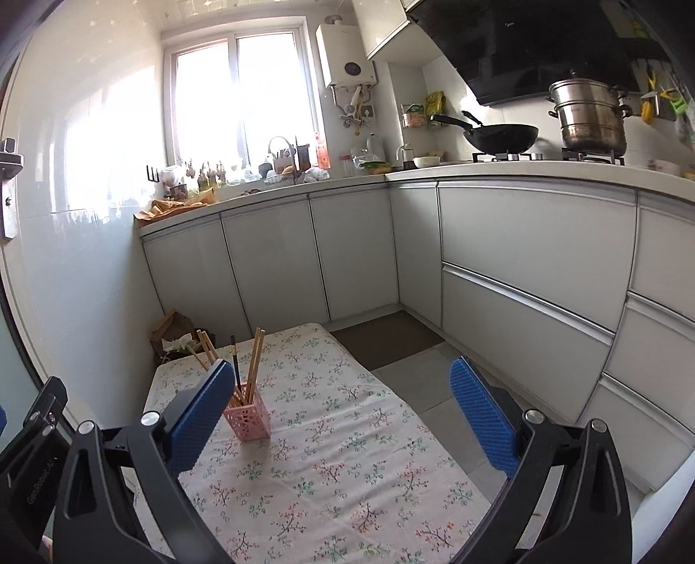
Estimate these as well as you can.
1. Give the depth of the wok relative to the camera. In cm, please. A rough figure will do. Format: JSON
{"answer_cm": 73}
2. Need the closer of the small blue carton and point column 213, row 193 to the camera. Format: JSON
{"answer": null}
